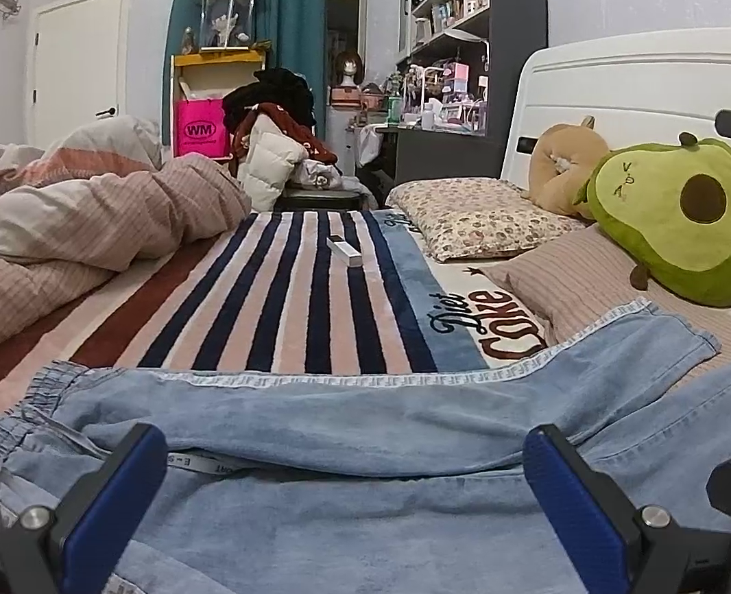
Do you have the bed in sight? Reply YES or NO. YES
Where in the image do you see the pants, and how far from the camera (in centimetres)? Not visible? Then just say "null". column 349, row 472, 31.0 centimeters
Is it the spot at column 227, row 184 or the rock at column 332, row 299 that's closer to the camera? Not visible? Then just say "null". null
